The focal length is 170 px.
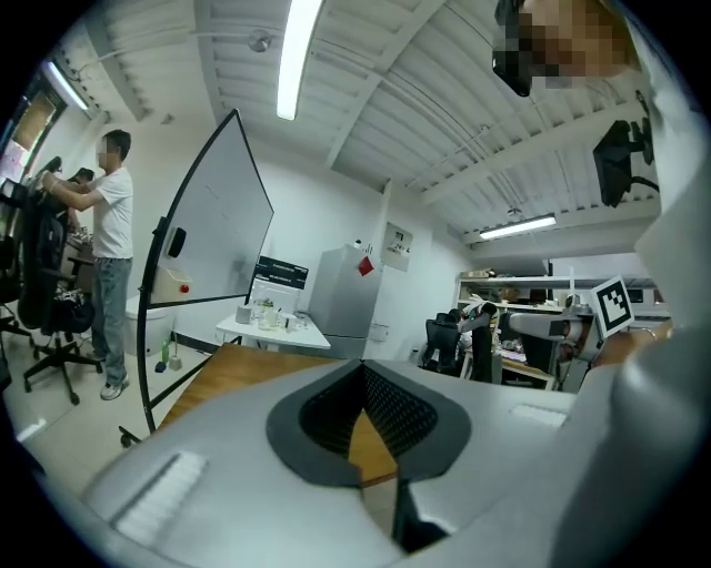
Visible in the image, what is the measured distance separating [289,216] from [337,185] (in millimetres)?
811

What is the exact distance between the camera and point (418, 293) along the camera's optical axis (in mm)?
2446

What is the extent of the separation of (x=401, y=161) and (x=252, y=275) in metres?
2.330

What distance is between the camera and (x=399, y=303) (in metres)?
2.278

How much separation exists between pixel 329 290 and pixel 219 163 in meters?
1.219

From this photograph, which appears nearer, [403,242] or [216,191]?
[216,191]

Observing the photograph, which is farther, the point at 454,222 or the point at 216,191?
the point at 454,222

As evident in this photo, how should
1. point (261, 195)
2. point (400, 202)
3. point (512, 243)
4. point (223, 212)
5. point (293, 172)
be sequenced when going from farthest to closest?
point (512, 243) → point (400, 202) → point (293, 172) → point (261, 195) → point (223, 212)

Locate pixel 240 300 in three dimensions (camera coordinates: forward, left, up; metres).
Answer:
(1.699, 1.347, -0.231)

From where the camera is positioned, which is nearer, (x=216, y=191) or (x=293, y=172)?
(x=216, y=191)

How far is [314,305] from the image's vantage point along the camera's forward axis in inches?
67.97

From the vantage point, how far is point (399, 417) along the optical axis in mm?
70

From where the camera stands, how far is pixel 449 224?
3095mm

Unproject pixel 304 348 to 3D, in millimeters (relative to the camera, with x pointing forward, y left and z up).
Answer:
(1683, 565, -742)

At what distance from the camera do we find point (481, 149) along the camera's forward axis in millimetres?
1324

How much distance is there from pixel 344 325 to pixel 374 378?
148.5cm

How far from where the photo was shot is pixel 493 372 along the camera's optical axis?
1015mm

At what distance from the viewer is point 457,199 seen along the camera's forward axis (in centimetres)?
235.2

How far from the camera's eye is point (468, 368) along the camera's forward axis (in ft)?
5.296

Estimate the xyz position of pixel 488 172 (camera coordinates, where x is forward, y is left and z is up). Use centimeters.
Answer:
(146.9, -153.3, 126.8)

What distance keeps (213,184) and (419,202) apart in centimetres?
270.1

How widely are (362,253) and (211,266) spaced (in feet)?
4.035

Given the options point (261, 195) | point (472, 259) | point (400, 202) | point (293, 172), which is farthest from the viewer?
point (472, 259)
